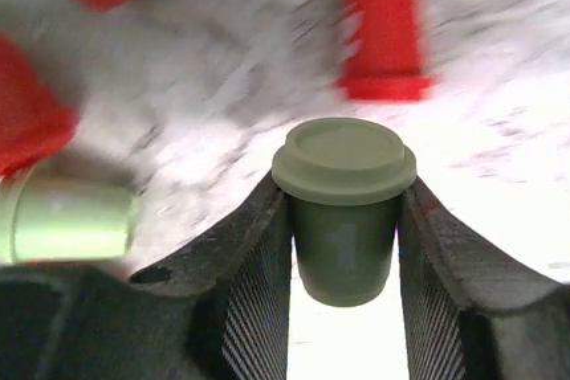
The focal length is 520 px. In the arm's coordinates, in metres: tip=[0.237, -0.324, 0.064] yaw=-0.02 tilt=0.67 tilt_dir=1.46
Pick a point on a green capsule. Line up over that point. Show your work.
Green capsule: at (343, 162)
Where the gripper would land: (332, 179)
Gap right in the image ≈ 0.003 m
Gap up in the image ≈ 0.012 m
Image right, in the arm's axes = (cos(yaw), sin(yaw)) = (cos(-0.02), sin(-0.02)) = (1.000, -0.020)
Image up, in the arm's axes = (-sin(yaw), cos(yaw)) = (0.020, 1.000)
Move = gap right · image right + gap up · image up = 0.003 · (1.000, -0.020) + 0.012 · (0.020, 1.000) = (0.003, 0.012) m
Goal = tip + move = (0.237, -0.324) + (0.003, 0.012) = (0.240, -0.312) m
Distance to move = √(0.003² + 0.012²) = 0.012 m
Already lined up (within 0.02 m)? 0.012 < 0.02, so yes
